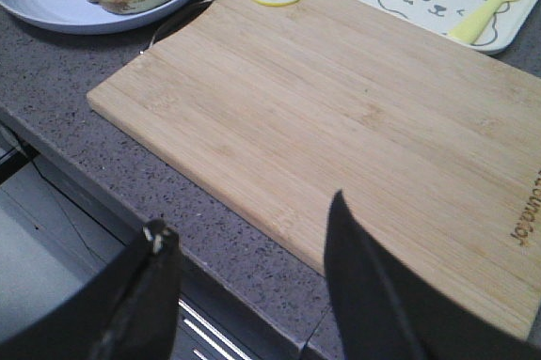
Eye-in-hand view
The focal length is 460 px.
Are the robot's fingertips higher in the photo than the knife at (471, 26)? No.
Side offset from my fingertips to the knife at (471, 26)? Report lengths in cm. Right: 20.5 centimeters.
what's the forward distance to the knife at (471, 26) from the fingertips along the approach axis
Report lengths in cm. 33.2 centimeters.
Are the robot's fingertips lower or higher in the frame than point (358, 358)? Higher.
